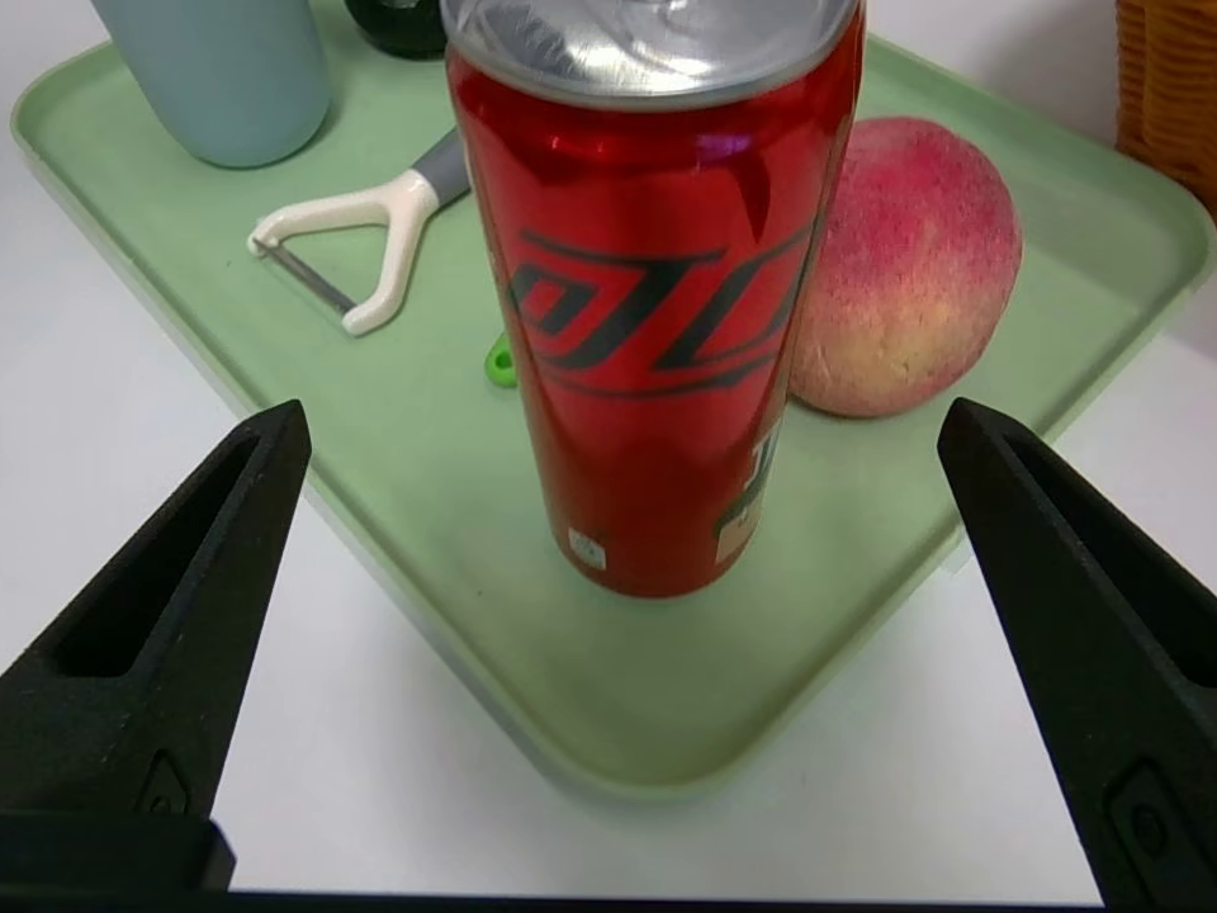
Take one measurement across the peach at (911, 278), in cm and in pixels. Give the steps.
True span ≈ 7.4 cm
Edge pixels: (870, 416), (955, 134)
Span in the image = √((955 − 870)² + (416 − 134)²) = 295 px
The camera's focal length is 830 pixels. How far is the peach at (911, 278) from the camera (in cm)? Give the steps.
Distance from the camera = focal length × true span ÷ span in the image = 830 × 7.4 ÷ 295 = 20.8 cm
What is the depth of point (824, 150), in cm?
10.6
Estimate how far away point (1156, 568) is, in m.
0.090
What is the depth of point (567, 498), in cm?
18.2
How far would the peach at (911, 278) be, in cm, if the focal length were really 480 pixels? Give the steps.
Distance from the camera = focal length × true span ÷ span in the image = 480 × 7.4 ÷ 295 = 12.0 cm
